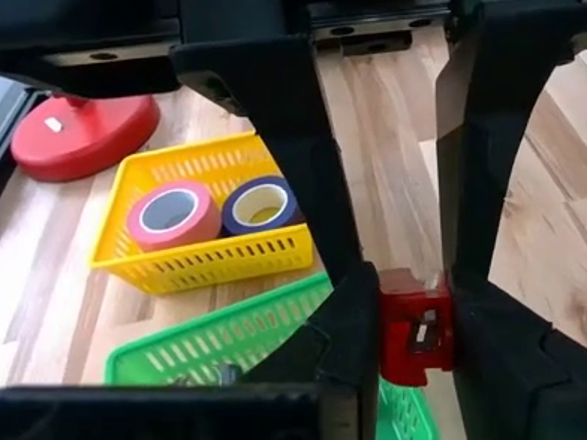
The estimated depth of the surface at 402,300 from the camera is 0.09 m.
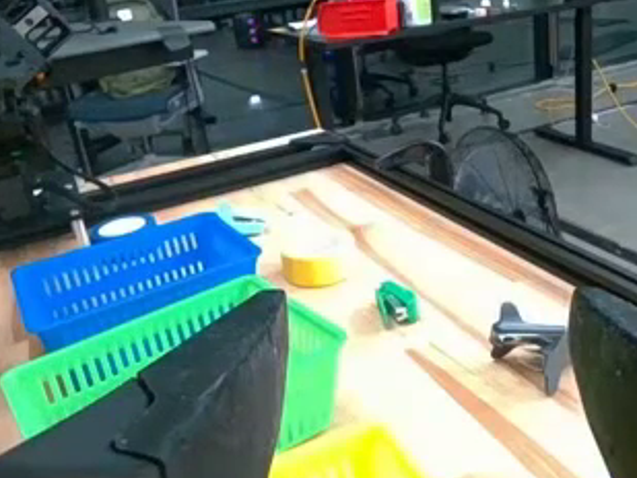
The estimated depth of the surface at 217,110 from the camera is 3.82 m.
